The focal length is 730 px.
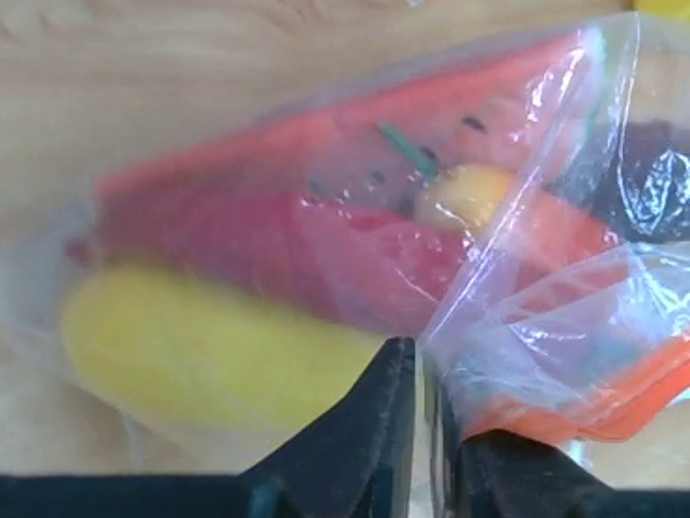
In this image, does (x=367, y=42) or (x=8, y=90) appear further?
(x=367, y=42)

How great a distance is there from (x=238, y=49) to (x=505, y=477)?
10.69 inches

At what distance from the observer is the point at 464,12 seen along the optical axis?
0.365m

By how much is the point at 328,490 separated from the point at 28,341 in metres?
0.218

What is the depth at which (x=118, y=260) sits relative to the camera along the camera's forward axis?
0.269 meters

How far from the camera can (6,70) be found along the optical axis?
0.285 meters

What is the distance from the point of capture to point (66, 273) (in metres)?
0.274

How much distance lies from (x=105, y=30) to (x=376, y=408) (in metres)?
0.245

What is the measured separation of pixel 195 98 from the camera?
307 millimetres

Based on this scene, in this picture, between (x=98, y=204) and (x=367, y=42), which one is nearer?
(x=98, y=204)

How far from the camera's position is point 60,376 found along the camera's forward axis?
267mm

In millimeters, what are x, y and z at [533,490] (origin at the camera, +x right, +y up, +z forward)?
(20, -24, 75)

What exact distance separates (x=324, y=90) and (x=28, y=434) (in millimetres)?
177

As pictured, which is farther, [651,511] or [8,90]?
[8,90]

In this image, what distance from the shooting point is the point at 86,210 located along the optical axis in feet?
0.928

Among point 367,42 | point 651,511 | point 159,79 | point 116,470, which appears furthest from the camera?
point 367,42

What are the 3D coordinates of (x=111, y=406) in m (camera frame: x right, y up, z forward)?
(-0.083, -0.053, 0.271)

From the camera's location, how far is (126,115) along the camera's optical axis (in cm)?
29.6

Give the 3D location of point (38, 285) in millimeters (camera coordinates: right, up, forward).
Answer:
(-108, -9, 271)

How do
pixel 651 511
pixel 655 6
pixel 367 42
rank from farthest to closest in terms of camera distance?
pixel 655 6, pixel 367 42, pixel 651 511

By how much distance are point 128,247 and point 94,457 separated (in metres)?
0.074

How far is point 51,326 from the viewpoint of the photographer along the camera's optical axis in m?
0.269

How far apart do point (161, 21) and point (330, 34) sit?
7.3cm
